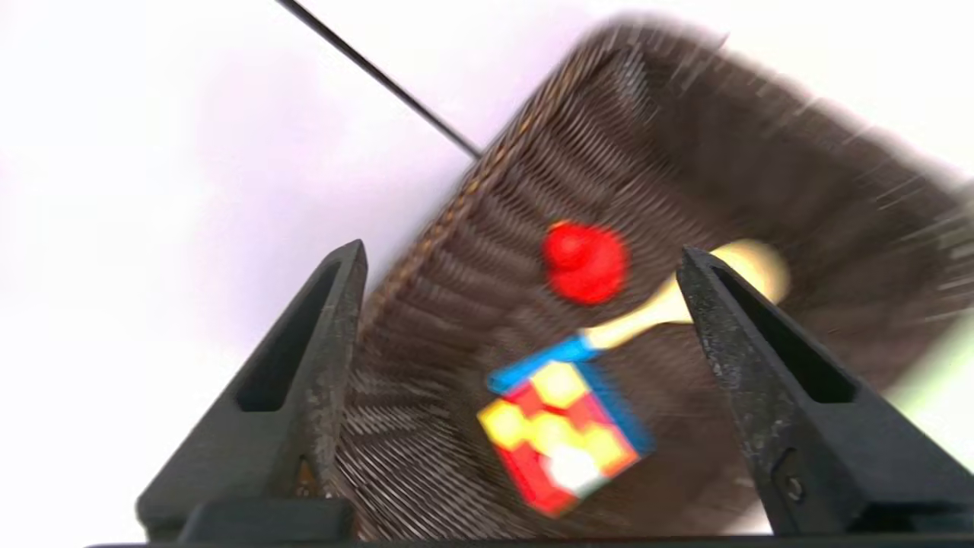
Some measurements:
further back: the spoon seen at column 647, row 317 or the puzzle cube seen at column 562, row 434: the spoon
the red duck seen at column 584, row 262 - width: 5.4 cm
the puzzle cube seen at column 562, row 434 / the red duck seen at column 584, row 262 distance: 10.3 cm
